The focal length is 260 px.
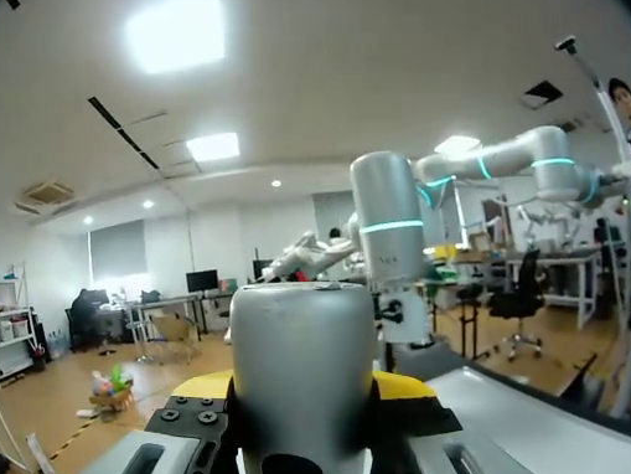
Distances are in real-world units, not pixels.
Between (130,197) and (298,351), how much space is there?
14.831ft

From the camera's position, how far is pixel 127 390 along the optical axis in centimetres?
162.3

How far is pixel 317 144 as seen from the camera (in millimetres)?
3447

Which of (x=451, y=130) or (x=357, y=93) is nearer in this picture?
(x=357, y=93)

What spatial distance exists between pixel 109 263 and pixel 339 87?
4.85 meters

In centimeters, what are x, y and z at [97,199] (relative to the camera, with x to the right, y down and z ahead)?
(-351.9, -72.0, 315.0)

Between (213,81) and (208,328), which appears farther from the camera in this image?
(208,328)

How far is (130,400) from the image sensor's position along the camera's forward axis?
168.2cm

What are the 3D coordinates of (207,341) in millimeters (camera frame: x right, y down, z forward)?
(-1812, 1730, 3885)

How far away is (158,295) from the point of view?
13.595 ft

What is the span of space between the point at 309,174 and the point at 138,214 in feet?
10.65

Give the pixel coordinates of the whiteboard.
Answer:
[551, 452]

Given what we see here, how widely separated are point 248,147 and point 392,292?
3.23 metres

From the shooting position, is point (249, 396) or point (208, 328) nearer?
point (249, 396)

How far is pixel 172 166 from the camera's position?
10.295 feet

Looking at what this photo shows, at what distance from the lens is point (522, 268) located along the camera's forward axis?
5.499 ft

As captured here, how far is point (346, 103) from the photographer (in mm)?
2511

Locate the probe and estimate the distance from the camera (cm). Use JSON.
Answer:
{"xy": [300, 365], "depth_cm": 6.7}

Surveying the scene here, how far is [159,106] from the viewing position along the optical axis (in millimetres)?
1859
